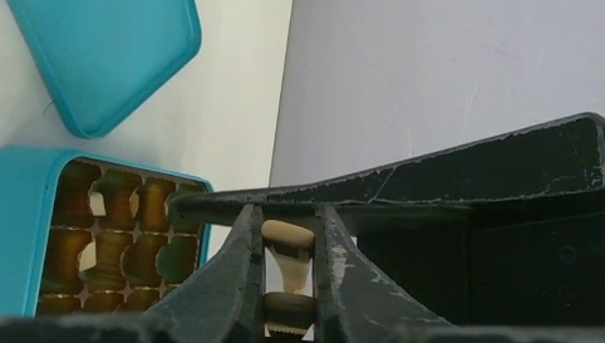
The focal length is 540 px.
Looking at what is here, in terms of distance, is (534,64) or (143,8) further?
(534,64)

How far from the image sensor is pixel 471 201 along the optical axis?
151 mm

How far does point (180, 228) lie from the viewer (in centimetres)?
45.8

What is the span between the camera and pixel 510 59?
28.11 inches

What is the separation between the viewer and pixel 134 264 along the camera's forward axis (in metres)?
0.414

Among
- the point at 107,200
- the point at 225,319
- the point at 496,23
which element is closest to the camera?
the point at 225,319

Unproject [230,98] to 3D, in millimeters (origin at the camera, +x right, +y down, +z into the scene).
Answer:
(-82, -82, 608)

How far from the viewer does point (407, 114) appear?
29.64 inches

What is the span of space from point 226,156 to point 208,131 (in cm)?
4.8

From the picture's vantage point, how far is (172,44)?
1.625ft

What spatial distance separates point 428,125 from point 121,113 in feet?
1.450

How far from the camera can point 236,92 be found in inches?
24.39

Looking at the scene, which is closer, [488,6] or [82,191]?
[82,191]

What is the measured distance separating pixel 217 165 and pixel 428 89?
12.85 inches

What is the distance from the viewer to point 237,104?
62.2 cm

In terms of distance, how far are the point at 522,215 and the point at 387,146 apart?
0.607 metres

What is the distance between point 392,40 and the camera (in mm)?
775

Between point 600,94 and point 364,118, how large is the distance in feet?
0.989

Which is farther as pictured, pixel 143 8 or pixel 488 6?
pixel 488 6

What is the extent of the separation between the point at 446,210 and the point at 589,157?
0.129 ft

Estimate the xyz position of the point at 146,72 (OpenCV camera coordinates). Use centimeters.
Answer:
(-13.5, -8.6, 46.5)

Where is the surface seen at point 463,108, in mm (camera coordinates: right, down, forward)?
(216, -85, 726)

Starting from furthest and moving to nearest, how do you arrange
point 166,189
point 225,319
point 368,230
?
1. point 166,189
2. point 368,230
3. point 225,319
